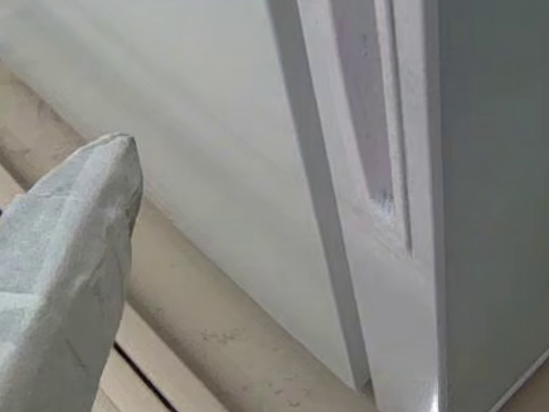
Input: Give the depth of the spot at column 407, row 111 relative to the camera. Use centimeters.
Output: Approximately 17.4 centimeters
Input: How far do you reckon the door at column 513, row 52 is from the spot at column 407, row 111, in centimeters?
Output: Approximately 2.9 centimeters
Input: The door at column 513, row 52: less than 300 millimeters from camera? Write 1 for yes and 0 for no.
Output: 1
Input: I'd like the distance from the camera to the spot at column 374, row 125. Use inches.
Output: Approximately 7.4 inches
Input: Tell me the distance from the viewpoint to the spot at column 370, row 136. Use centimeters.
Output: Approximately 19.4 centimeters
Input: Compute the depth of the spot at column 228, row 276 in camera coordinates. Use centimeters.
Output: Approximately 43.0 centimeters
